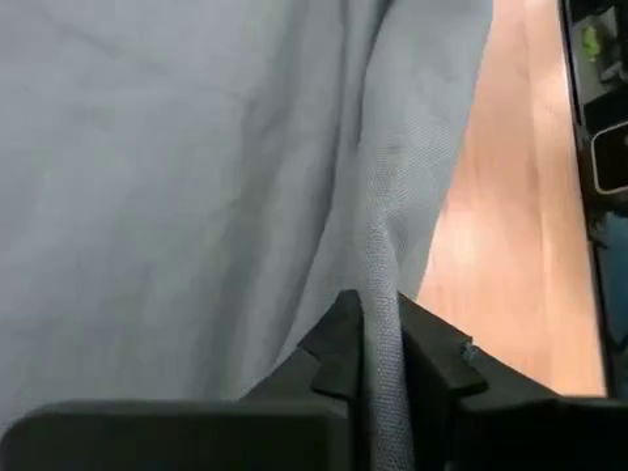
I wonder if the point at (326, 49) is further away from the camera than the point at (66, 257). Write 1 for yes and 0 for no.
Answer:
1
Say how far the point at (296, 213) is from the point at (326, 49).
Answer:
around 0.071 metres
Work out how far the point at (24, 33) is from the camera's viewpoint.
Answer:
around 0.113 metres
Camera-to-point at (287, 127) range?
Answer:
around 0.148 metres
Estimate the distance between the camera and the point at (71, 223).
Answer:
around 0.107 metres
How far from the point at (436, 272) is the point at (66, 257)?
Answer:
around 0.126 metres
